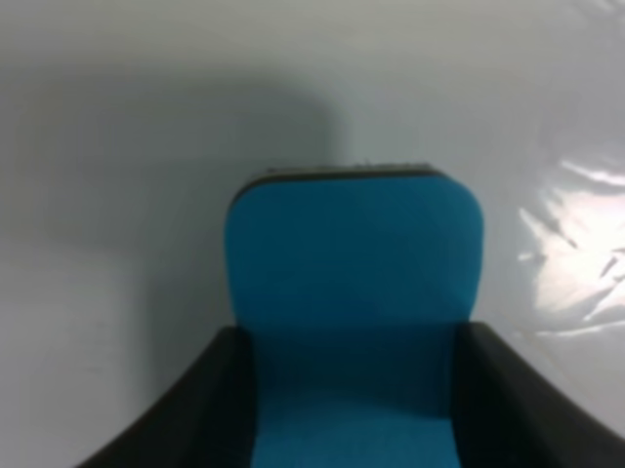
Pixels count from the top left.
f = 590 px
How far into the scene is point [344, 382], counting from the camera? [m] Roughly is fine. Approx. 0.12 meters.
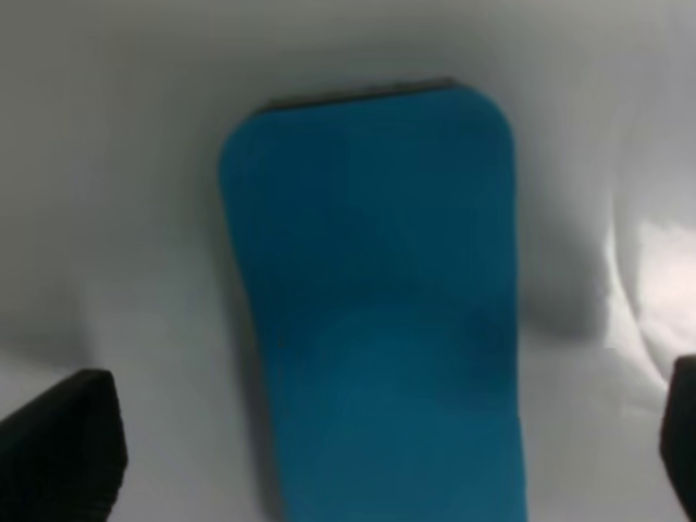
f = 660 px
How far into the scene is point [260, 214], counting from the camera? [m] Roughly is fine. Approx. 0.11 meters.
